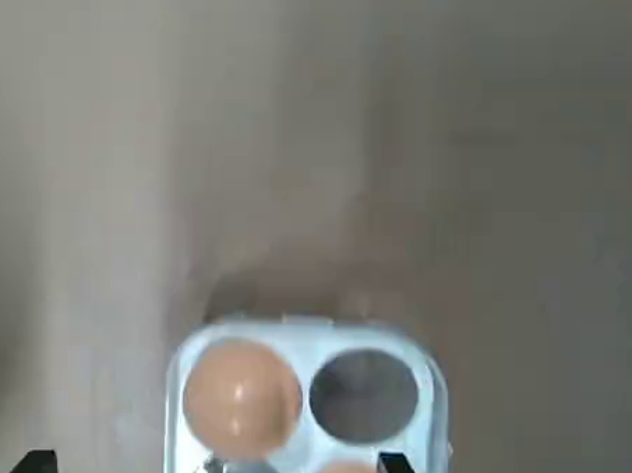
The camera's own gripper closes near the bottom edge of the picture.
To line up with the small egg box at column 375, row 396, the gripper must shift right.
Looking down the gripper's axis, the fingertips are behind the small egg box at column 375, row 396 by 6.2 cm.
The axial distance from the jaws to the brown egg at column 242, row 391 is 3.5 cm.
